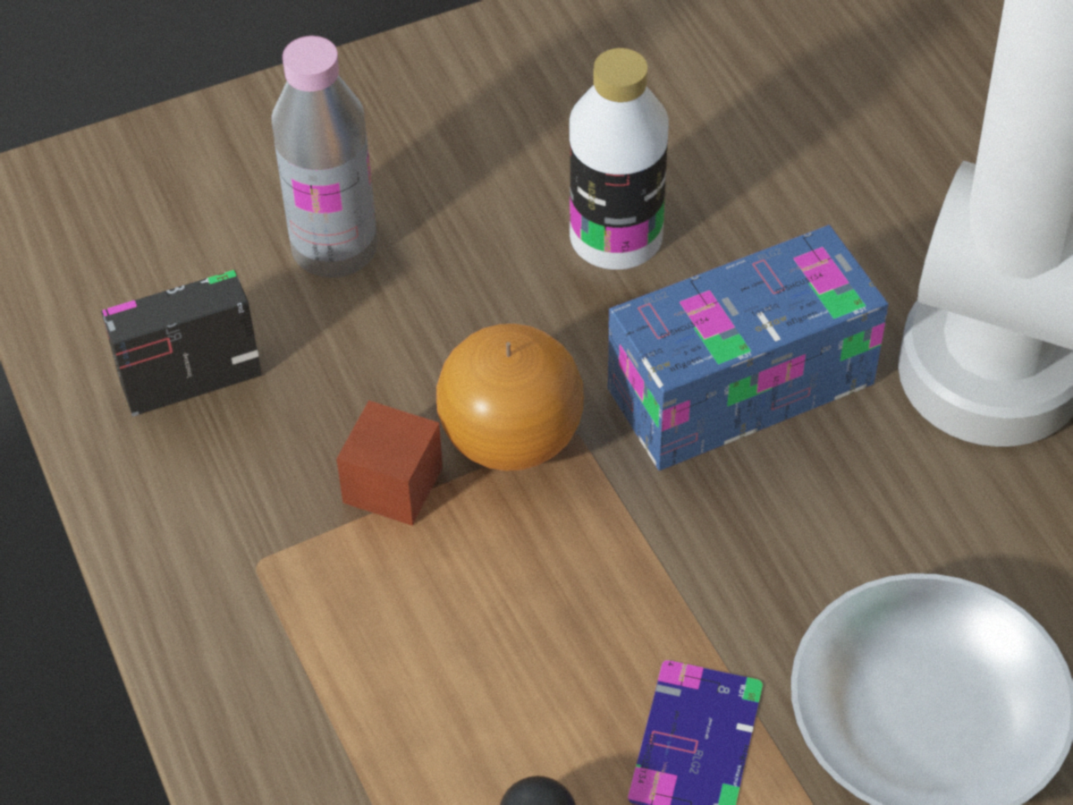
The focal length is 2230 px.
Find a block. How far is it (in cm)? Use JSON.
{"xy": [390, 462], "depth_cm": 121.1}
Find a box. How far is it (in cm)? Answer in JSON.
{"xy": [745, 346], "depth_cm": 121.6}
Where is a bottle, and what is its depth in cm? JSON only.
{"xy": [324, 163], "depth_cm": 126.6}
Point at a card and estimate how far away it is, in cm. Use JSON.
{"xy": [696, 737], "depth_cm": 115.6}
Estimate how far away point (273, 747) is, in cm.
115.7
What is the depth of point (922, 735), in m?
1.152
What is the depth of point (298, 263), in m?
1.352
